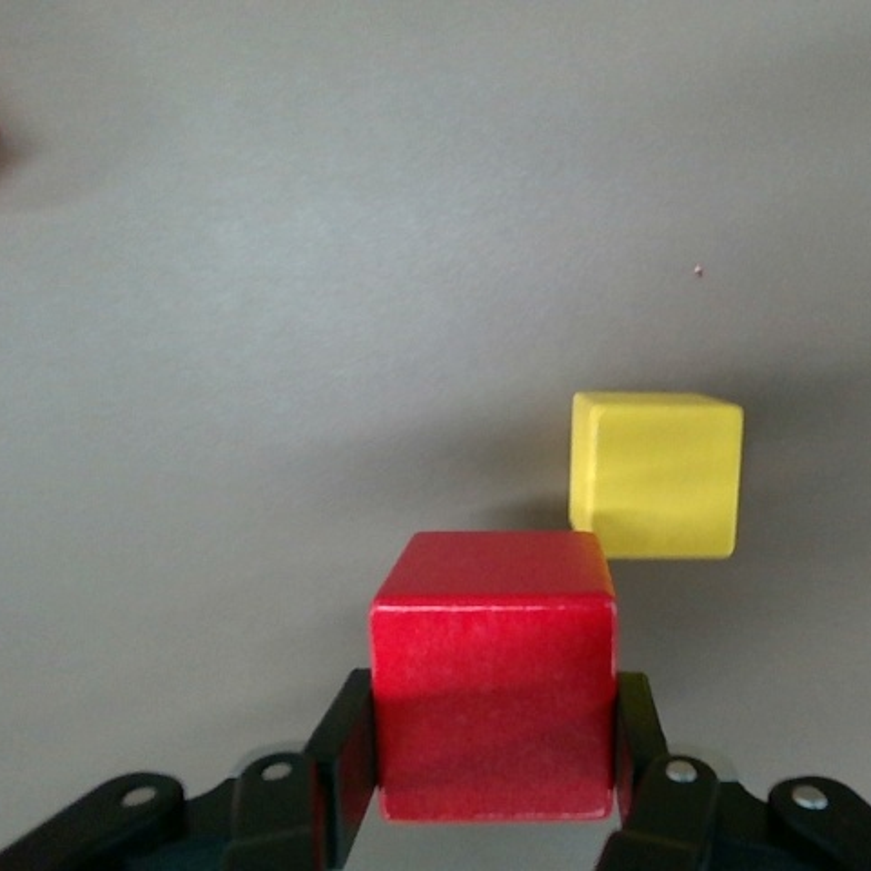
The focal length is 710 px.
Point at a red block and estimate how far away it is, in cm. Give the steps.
Location: (492, 625)
Opposite edges: (372, 676), (614, 676)
Apparent size = 614 - 372 = 242 px
Physical size ≈ 4.7 cm
Depth = focal length × physical size / apparent size = 710 × 4.7 / 242 = 13.8 cm
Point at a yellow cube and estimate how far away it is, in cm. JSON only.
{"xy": [654, 454], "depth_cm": 21.1}
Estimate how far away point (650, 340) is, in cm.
25.7
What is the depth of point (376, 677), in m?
0.137
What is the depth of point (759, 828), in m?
0.107
